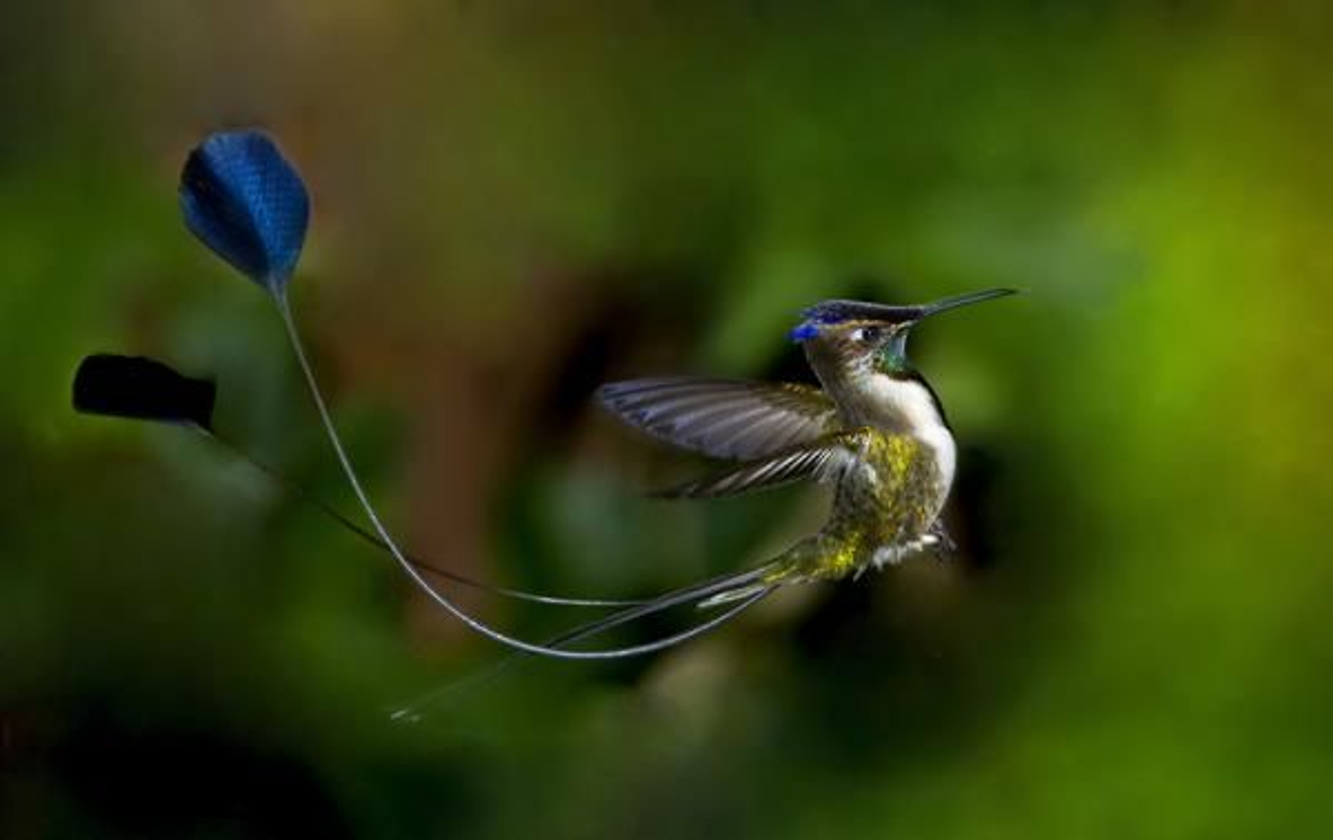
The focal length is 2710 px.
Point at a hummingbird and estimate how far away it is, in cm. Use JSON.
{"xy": [820, 441], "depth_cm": 39.6}
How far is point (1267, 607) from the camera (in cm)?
43.4
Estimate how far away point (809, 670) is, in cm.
44.0
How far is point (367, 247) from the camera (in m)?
0.441
